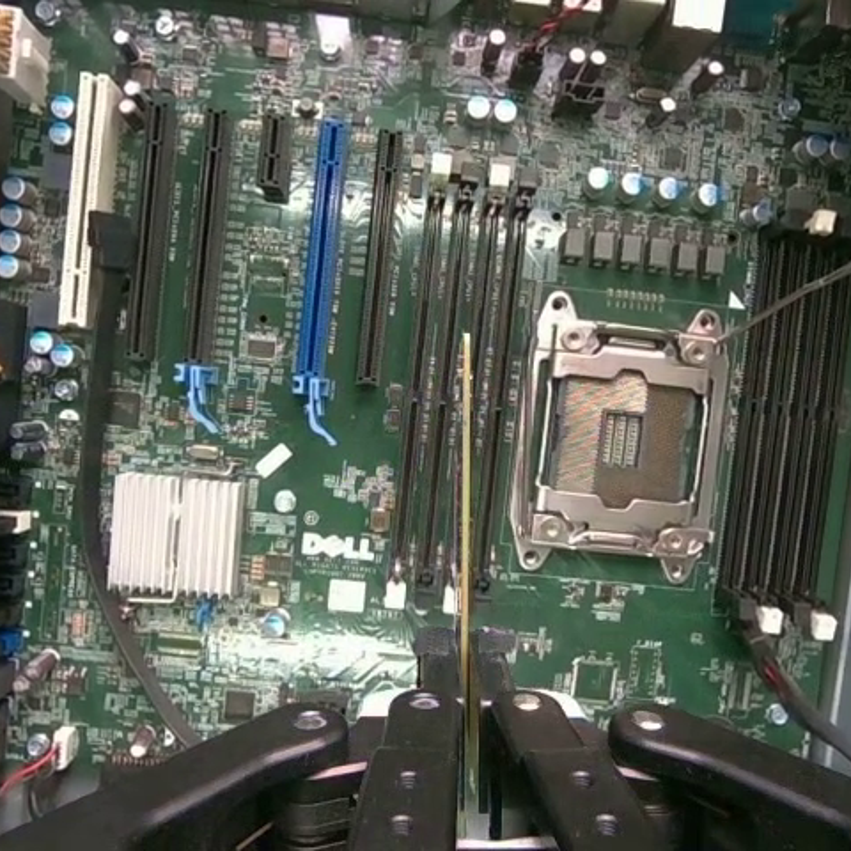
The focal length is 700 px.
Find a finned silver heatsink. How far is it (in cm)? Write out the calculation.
Pixel: (176, 527)
Edge pixels: (112, 531), (239, 540)
Apparent size = sqrt((239 - 112)**2 + (540 - 531)**2) = 127 px
Actual size ~ 4.5 cm
Distance from the camera = focal length * actual size / apparent size = 700 * 4.5 / 127 = 24.8 cm
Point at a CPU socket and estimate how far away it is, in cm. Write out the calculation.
Pixel: (623, 408)
Edge pixels: (606, 551), (631, 327)
Apparent size = sqrt((631 - 606)**2 + (551 - 327)**2) = 225 px
Actual size ~ 8.3 cm
Distance from the camera = focal length * actual size / apparent size = 700 * 8.3 / 225 = 25.8 cm
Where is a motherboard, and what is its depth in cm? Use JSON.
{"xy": [362, 202], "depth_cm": 25.4}
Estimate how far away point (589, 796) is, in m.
0.081
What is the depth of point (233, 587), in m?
0.253
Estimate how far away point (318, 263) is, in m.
0.249
